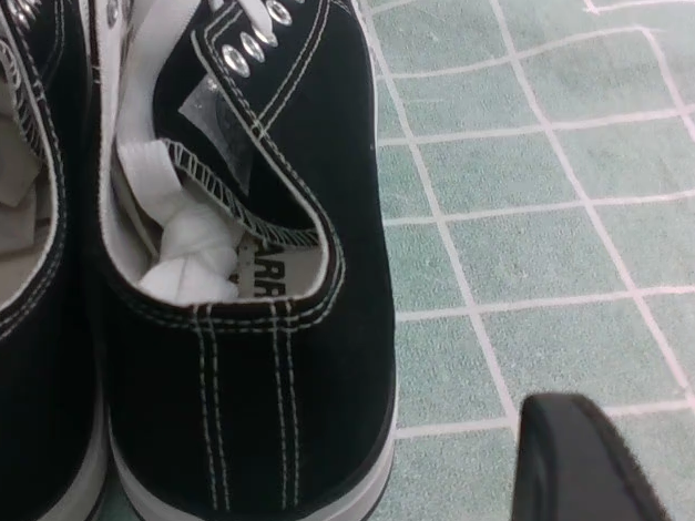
**Question:** The surface at <288, 439> is less than 400 millimeters from camera, true? Return a boolean.
**Answer:** True

**Question:** Give me the range from the camera to the surface at <391, 111>.
**Answer:** 371 millimeters.

**Question:** What is the direct line distance between the surface at <570, 309> and the surface at <468, 350>?
**Answer:** 34 millimeters.

